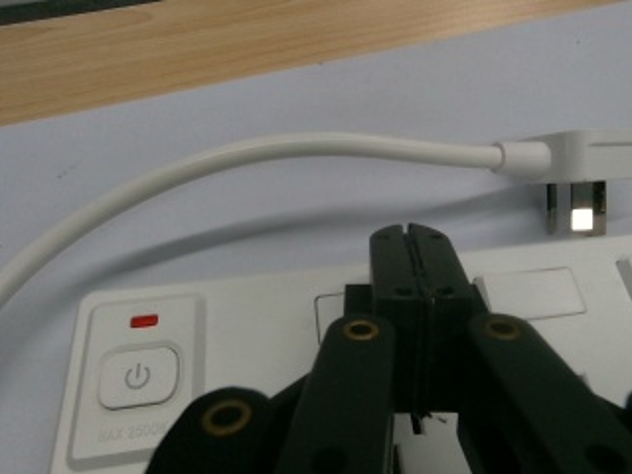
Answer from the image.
Put a dot at the midpoint of the plug and the power button located at (139, 376): is the plug to the dot's right or left?
right
If this photo is mirrored horizontally, which side of the plug will the red indicator be on, left or right?
right
Is the strip of image to the left of the red indicator wider than the strip to its right?
no
